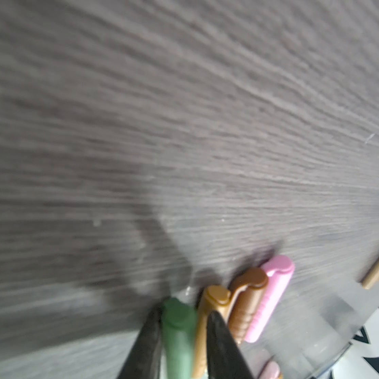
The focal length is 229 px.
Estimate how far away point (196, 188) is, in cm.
7.3
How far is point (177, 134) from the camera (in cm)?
6.0
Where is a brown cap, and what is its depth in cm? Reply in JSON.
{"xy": [247, 301], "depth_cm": 11.3}
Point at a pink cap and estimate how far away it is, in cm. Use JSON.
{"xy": [271, 294], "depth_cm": 12.2}
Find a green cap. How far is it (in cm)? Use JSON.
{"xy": [177, 347], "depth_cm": 9.1}
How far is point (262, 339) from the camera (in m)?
0.196
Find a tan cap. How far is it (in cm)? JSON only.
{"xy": [215, 299], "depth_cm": 9.7}
